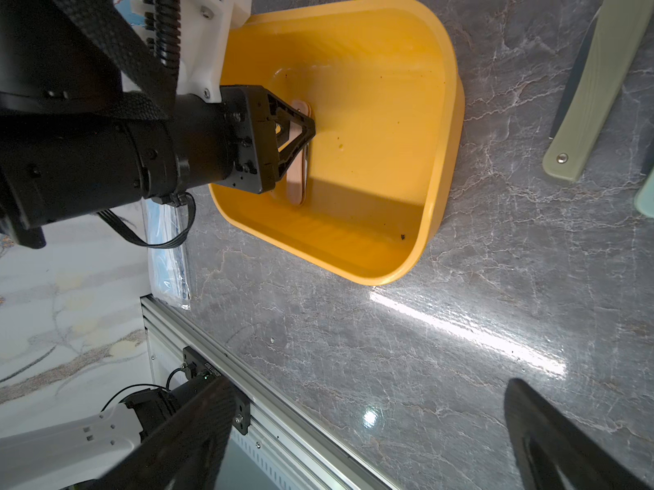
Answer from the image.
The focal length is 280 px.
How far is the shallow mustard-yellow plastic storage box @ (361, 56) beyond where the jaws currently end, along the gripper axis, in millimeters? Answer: About 200 millimeters
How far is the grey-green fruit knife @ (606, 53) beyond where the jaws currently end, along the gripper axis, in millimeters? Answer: About 117 millimeters
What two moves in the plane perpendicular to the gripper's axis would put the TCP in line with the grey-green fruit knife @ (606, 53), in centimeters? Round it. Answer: Right 13 centimeters / up 11 centimeters
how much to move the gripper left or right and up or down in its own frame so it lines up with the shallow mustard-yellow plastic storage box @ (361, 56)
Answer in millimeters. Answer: Left 6 millimeters / up 111 millimeters
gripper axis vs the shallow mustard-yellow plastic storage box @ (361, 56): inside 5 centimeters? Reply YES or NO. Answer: NO
